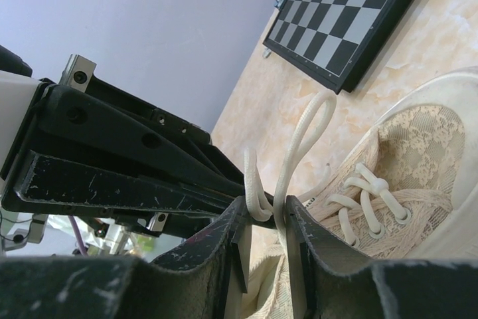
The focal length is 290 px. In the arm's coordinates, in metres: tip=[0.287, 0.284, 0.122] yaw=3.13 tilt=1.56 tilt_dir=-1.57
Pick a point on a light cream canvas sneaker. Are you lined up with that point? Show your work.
Light cream canvas sneaker: pixel (441, 184)
Where the gripper would land, going straight down: (398, 249)
Gap right in the image ≈ 0.061 m
Gap up in the image ≈ 0.001 m
Image right, in the arm's axes = (cos(yaw), sin(yaw)) = (cos(3.13), sin(3.13)) = (-1.000, 0.012)
Image up, in the arm's axes = (-sin(yaw), cos(yaw)) = (-0.012, -1.000)
Move = gap right · image right + gap up · image up = 0.061 · (-1.000, 0.012) + 0.001 · (-0.012, -1.000) = (-0.061, 0.000) m
New position = tip + move = (0.287, 0.284) + (-0.061, 0.000) = (0.226, 0.284) m
Length of the move = √((-0.061)² + 0.000²) = 0.061 m
Lined up (within 0.02 m)? 0.061 ≥ 0.02, so no
